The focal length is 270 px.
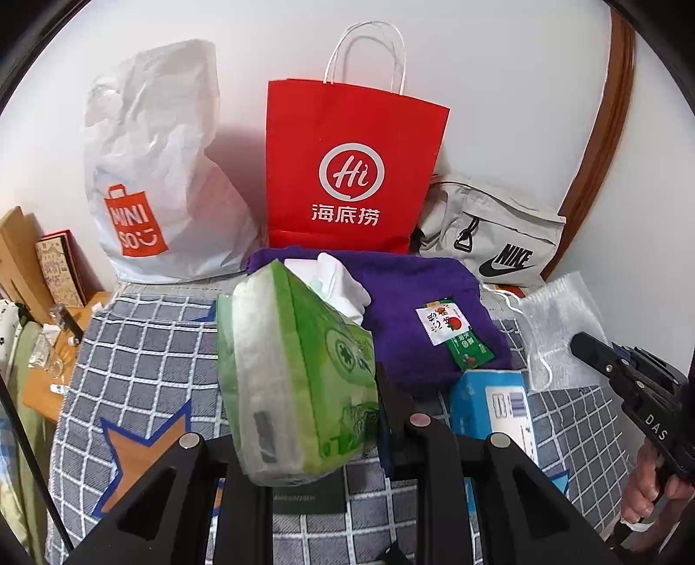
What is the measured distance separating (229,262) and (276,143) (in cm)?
17.6

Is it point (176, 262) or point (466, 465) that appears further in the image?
point (176, 262)

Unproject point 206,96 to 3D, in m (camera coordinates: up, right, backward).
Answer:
(0.215, -0.142, -0.189)

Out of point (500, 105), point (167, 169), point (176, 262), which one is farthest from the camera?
point (500, 105)

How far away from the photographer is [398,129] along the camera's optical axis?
10.96 inches

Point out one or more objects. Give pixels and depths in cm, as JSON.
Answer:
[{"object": "green tissue pack", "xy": [299, 374], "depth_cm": 5.6}, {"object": "checked bedspread", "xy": [138, 347], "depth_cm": 26.9}, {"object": "purple towel", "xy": [417, 304], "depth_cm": 39.5}, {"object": "red paper bag", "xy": [351, 169], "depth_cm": 31.7}, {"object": "grey Nike bag", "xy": [490, 230], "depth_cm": 39.3}, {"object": "blue tissue pack", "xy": [495, 404], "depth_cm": 23.6}]

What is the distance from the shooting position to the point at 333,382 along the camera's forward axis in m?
0.067

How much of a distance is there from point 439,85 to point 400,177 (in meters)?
0.215

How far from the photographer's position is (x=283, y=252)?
374mm

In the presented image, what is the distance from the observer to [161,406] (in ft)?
0.760

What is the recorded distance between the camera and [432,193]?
1.353ft

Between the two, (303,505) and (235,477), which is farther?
(303,505)

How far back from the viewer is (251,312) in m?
0.062

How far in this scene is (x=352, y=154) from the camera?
30.1cm

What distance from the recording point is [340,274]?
0.294 metres

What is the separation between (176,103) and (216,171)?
0.114 metres

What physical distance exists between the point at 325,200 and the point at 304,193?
0.031 m

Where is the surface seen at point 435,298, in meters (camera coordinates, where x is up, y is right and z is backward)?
(0.006, 0.146, -0.408)
